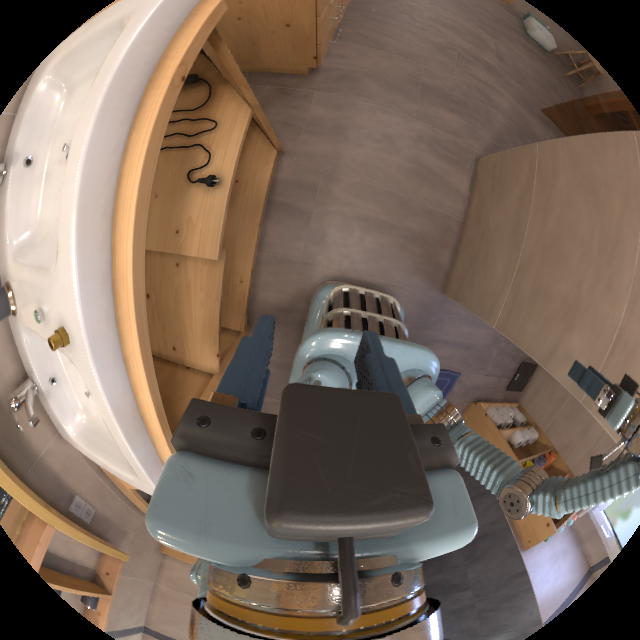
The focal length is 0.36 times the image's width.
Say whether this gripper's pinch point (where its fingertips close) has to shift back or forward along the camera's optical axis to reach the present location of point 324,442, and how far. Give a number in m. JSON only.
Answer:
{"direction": "back", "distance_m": 0.117}

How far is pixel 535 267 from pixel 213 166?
1052 mm

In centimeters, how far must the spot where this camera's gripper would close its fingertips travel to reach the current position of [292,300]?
100.7

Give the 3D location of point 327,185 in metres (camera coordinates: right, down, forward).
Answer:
(0.035, -0.619, 0.928)

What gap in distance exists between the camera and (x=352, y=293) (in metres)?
0.924

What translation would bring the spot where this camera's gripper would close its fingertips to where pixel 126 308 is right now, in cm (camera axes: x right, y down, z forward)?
(-25.1, -2.9, 6.6)

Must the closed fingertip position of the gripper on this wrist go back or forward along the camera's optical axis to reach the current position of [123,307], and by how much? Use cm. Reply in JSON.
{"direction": "forward", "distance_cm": 6.5}

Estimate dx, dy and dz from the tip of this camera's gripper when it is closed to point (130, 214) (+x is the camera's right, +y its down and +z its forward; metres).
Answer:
(-0.215, -0.135, 0.021)

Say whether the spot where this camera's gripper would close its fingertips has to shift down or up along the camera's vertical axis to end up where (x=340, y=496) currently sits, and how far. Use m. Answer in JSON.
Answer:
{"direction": "down", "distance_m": 0.016}

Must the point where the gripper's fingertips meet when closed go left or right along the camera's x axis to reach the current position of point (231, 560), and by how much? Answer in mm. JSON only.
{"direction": "left", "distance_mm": 18}

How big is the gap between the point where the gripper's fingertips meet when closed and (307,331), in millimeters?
898

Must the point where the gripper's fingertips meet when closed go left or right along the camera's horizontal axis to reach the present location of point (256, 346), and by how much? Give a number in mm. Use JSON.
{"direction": "left", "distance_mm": 31}

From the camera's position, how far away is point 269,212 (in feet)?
3.201

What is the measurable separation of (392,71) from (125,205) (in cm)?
139.7

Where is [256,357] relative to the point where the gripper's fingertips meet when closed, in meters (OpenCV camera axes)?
(-0.029, 0.004, -0.050)

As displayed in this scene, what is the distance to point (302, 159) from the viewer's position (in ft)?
2.872

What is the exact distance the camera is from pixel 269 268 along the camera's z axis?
42.65 inches

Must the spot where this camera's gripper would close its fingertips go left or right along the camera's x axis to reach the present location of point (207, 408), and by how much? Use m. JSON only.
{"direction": "left", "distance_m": 0.034}

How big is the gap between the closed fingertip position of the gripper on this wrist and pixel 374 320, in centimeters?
71.0

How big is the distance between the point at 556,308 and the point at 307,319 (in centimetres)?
100.2
